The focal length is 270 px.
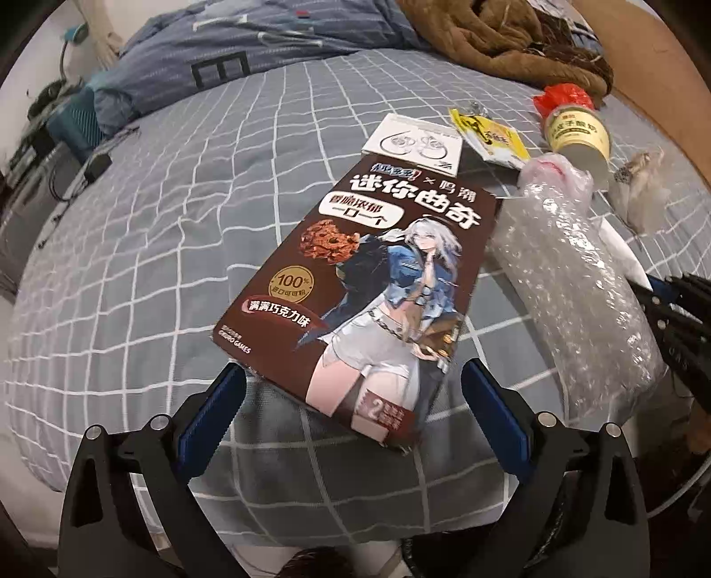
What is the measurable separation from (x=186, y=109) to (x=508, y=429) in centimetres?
72.7

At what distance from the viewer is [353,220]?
0.128 m

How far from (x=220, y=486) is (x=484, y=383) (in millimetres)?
142

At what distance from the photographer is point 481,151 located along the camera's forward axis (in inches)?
6.94

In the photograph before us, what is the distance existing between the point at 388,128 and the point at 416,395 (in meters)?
0.192

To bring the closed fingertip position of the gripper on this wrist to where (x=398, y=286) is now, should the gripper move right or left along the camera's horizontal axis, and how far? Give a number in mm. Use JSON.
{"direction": "right", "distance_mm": 19}

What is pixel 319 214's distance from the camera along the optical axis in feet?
0.431

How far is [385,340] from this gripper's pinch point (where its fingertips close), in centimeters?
4.0

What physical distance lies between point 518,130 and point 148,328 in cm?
43.2

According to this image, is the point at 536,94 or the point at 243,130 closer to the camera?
the point at 243,130

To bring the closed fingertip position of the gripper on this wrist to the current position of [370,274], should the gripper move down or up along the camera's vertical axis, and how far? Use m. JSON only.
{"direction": "up", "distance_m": 0.042}

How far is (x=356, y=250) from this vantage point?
11.8 centimetres

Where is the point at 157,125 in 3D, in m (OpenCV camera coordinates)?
(-0.452, -0.386, 0.422)

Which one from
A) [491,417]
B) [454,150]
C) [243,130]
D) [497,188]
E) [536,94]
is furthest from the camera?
[536,94]

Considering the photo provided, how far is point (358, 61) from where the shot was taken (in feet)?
1.516

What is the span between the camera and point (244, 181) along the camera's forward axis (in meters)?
0.226

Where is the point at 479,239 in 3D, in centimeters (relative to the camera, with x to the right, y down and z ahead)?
(6.2, -2.6, 12.2)

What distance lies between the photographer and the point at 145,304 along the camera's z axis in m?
0.168

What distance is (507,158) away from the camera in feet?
0.609

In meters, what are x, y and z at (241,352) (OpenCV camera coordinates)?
(-0.042, 0.023, 0.096)

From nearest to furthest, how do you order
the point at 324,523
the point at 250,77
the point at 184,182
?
the point at 324,523, the point at 184,182, the point at 250,77

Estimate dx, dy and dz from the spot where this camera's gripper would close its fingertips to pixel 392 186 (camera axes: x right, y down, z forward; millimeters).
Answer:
(22, -93, 12)

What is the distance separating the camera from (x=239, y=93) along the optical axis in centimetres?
41.6

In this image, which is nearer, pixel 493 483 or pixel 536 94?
pixel 493 483

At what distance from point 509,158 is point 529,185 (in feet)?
0.199

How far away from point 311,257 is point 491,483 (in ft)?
0.482
